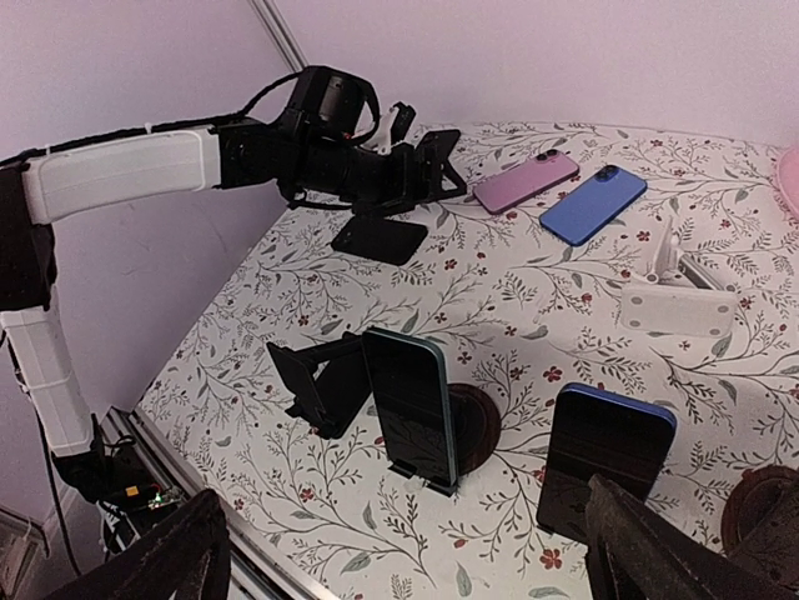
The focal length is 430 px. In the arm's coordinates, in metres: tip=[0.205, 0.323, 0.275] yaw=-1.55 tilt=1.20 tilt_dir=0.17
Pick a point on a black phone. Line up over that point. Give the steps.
Black phone: at (406, 368)
Spot straight below the gripper: (536, 571)
Offset right in the image ~ -0.056 m
Offset up in the image ~ 0.141 m
Image right, in the arm's axes = (cos(yaw), sin(yaw)) = (cos(-1.55), sin(-1.55)) = (0.021, -1.000)
Image up, in the arm's axes = (-sin(yaw), cos(yaw)) = (1.000, 0.021)
Move = offset right * image right + offset up * image up = -0.056 * (0.021, -1.000) + 0.141 * (1.000, 0.021) = (0.140, 0.059) m
New position = tip + move = (0.205, 0.323) + (0.140, 0.059) = (0.345, 0.382) m
Length of the move = sqrt(0.140**2 + 0.059**2) = 0.152 m
Lined up before moving (within 0.02 m)? 0.152 >= 0.02, so no
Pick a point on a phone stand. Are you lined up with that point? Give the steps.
Phone stand: at (328, 400)
Spot straight below the gripper: (536, 571)
Offset right in the image ~ -0.170 m
Offset up in the image ~ 0.178 m
Image right, in the arm's axes = (cos(yaw), sin(yaw)) = (cos(-1.55), sin(-1.55)) = (0.021, -1.000)
Image up, in the arm's axes = (-sin(yaw), cos(yaw)) = (1.000, 0.021)
Move = offset right * image right + offset up * image up = -0.170 * (0.021, -1.000) + 0.178 * (1.000, 0.021) = (0.174, 0.174) m
New position = tip + move = (0.205, 0.323) + (0.174, 0.174) = (0.379, 0.497) m
Length of the move = sqrt(0.174**2 + 0.174**2) = 0.246 m
Lined up (within 0.02 m)? 0.246 >= 0.02, so no
